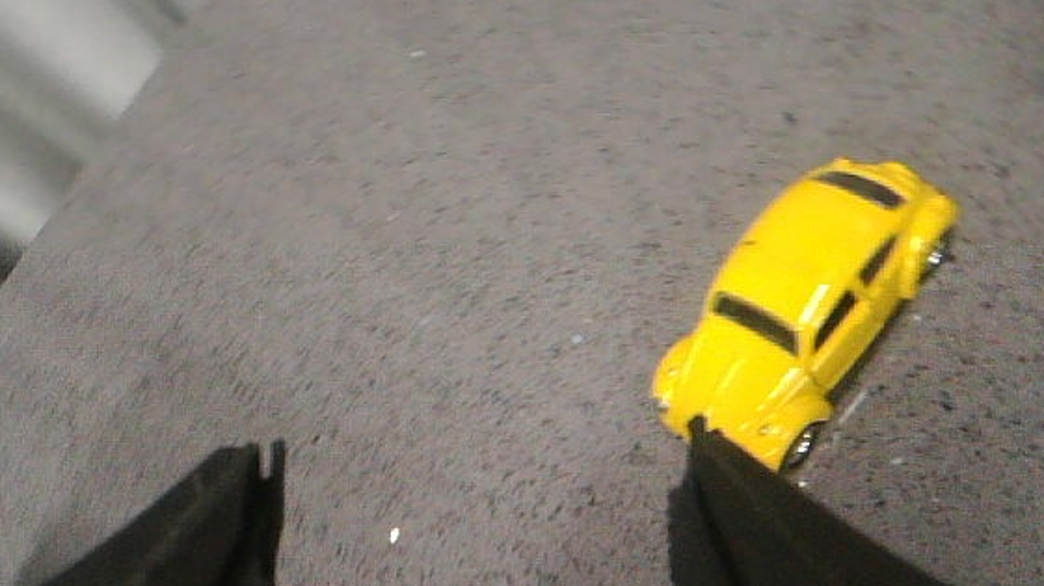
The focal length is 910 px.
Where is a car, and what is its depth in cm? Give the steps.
Location: (823, 268)
Endpoints: (729, 255), (864, 351)
Size in the image = sqrt((864 - 729)^2 + (351 - 255)^2) = 166 px
True size ≈ 4.6 cm
Depth = focal length * true size / size in the image = 910 * 4.6 / 166 = 25.2 cm
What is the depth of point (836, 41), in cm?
32.7
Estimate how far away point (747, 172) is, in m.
0.322
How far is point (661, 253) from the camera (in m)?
0.326
